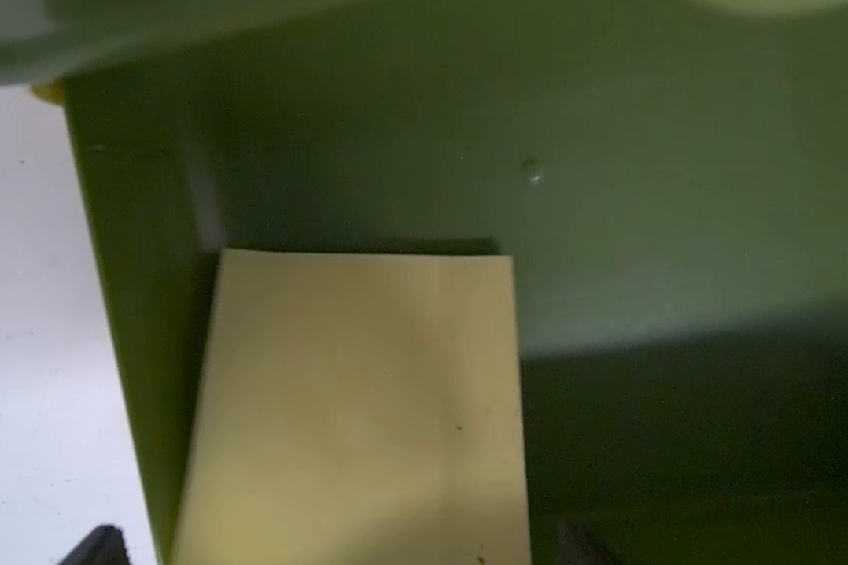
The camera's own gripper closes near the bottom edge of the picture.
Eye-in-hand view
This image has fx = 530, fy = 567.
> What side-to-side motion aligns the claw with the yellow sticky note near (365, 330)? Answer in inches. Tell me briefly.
Best guess: 0.1 inches to the right.
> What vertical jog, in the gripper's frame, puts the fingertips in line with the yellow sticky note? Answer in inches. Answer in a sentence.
Offset is 0.5 inches up.
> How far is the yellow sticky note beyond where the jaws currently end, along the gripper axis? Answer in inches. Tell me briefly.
1.8 inches ahead.
